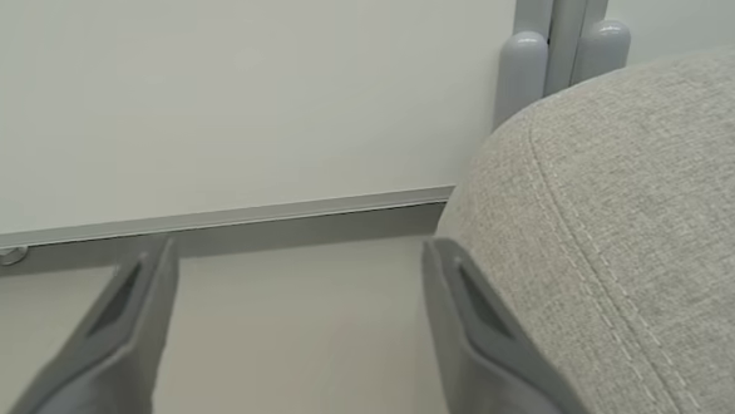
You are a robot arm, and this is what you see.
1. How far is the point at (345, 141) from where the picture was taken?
Roughly 58.3 cm
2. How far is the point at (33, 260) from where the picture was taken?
Roughly 67.9 cm
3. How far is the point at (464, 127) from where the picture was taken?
Roughly 59.0 cm
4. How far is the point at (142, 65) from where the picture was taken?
Roughly 50.6 cm
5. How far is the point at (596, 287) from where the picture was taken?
Roughly 20.6 cm
